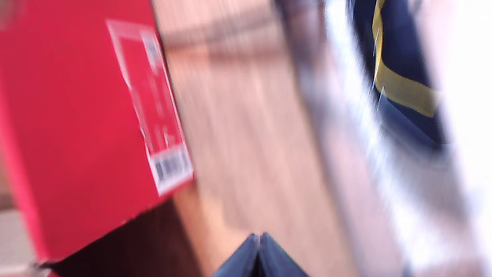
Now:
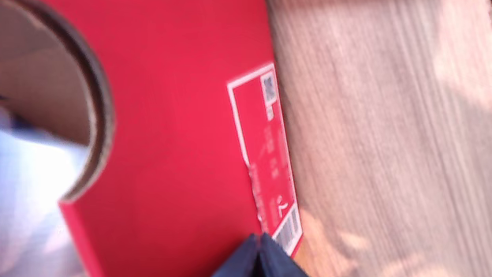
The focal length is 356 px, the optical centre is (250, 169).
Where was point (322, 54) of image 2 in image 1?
[198, 101]
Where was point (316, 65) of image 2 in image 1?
[194, 108]
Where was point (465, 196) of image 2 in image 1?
[291, 203]
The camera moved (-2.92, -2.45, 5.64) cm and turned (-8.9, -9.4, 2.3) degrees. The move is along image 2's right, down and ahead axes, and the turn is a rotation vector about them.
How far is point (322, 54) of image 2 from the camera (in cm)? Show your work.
Same point in image 1: (198, 101)
Lens distortion: small
Corrected for the turn = (198, 101) rotated by (8.9, 9.4, -2.3) degrees = (252, 44)
Disparity in x = 252 − 322 = -70 px
Pixels from centre = 252 − 250 = 2 px
Depth = (focal length × move right − pixels from centre × move ahead) ÷ disparity = (356 × (-2.92) − 2 × 5.64) ÷ (-70) = (-1039.52 − 11.28) ÷ (-70) = -1050.8 ÷ (-70) = 15.0 cm
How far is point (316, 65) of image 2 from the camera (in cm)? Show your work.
Same point in image 1: (194, 108)
Lens distortion: small
Corrected for the turn = (194, 108) rotated by (8.9, 9.4, -2.3) degrees = (248, 51)
Disparity in x = 248 − 316 = -68 px
Pixels from centre = 248 − 250 = -2 px
Depth = (focal length × move right − pixels from centre × move ahead) ÷ disparity = (356 × (-2.92) − (-2) × 5.64) ÷ (-68) = (-1039.52 − (-11.28)) ÷ (-68) = -1028.24 ÷ (-68) = 15.1 cm
